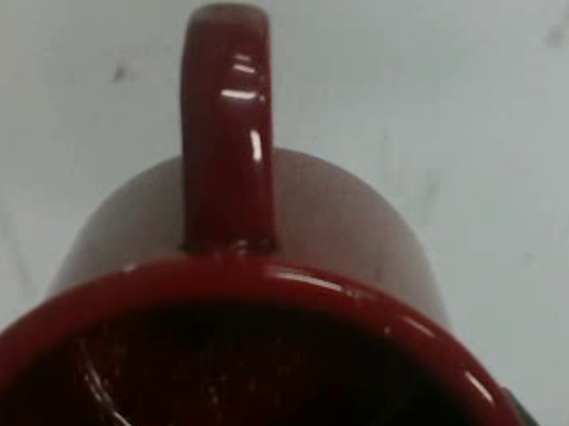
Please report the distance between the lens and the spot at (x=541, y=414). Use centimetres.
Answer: Approximately 37.0 centimetres.
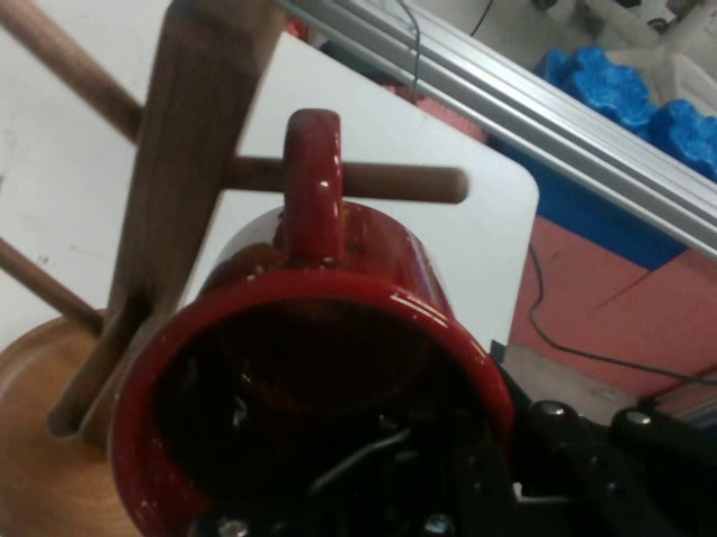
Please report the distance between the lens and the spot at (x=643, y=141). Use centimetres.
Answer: Approximately 87.4 centimetres.
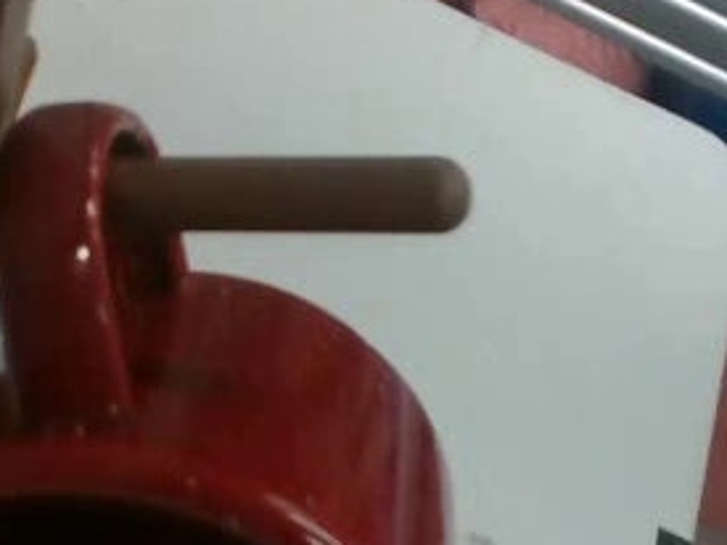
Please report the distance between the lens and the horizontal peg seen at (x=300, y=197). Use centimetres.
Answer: Approximately 19.4 centimetres.
